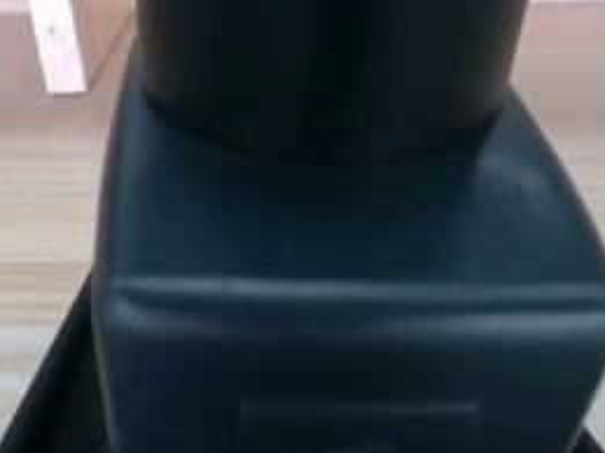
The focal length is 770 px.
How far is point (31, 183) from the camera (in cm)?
27.6
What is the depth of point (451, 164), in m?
0.065
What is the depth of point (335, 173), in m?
0.063
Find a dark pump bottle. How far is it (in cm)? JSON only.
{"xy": [358, 309], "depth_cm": 5.3}
